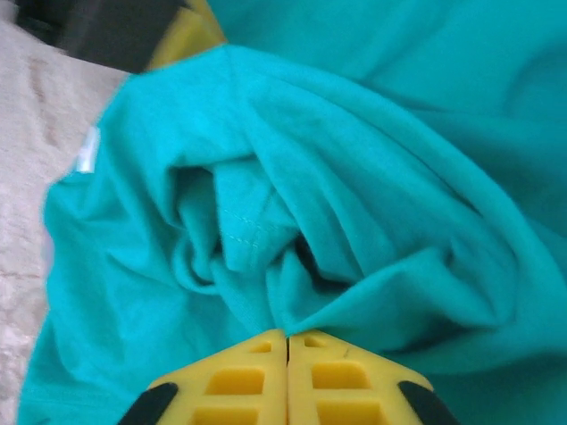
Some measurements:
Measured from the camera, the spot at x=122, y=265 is 17.8 cm away.
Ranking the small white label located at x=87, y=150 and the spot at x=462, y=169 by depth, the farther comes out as the small white label located at x=87, y=150.
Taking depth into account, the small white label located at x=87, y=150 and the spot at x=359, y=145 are 21.0 cm apart.
